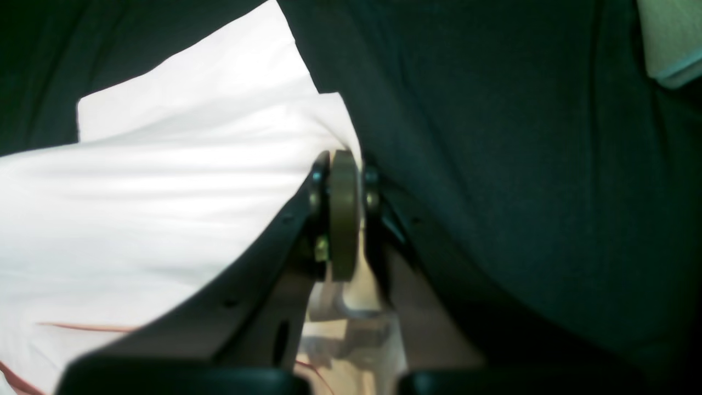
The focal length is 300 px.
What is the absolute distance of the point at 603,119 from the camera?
0.194 m

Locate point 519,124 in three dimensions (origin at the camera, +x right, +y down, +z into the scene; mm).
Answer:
(111, -49, 198)

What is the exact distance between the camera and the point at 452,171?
200mm

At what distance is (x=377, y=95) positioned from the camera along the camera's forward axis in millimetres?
211

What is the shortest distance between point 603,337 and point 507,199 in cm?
10.0

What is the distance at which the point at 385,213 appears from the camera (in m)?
0.092

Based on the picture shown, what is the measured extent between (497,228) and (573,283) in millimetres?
56

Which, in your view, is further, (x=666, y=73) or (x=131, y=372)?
(x=666, y=73)

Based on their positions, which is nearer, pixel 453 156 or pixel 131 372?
pixel 131 372

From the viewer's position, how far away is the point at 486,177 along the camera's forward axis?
0.198m

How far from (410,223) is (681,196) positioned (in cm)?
21.2

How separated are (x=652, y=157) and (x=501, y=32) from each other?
12.5cm

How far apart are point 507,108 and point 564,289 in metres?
0.121

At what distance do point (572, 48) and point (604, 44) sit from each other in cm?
2.2

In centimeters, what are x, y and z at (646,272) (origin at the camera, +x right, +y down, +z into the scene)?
(18.1, 4.6, 18.1)

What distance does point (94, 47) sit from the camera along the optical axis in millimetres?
252

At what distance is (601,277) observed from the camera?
0.605 feet

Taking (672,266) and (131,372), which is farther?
(672,266)

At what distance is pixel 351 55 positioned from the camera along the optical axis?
0.710 ft

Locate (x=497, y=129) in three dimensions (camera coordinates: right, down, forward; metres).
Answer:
(0.097, -0.045, 0.200)

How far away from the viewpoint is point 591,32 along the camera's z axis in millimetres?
202
